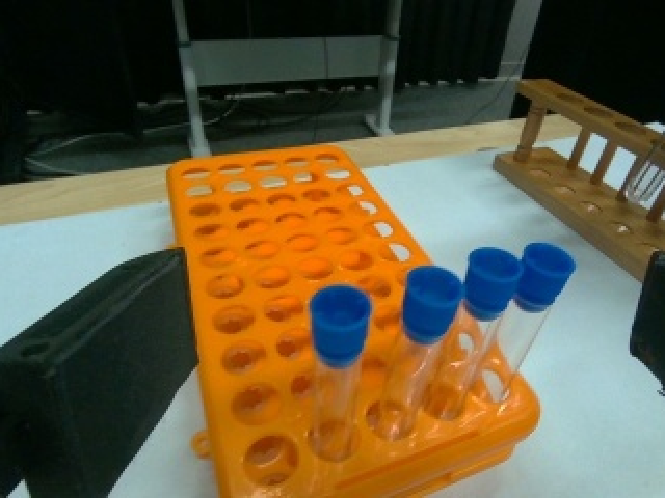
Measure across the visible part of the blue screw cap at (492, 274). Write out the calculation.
Real size ≈ 2.1 cm
Opposite edges: (484, 317), (498, 250)
Apparent size = sqrt((498 - 484)^2 + (317 - 250)^2) = 68 px
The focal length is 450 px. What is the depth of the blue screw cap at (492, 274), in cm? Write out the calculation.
Depth = focal length * real size / apparent size = 450 * 2.1 / 68 = 13.9 cm
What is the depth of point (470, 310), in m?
0.142
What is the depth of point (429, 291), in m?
0.125
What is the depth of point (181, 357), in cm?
7.9
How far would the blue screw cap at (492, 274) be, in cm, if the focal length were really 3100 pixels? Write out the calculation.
Depth = focal length * real size / apparent size = 3100 * 2.1 / 68 = 95.7 cm
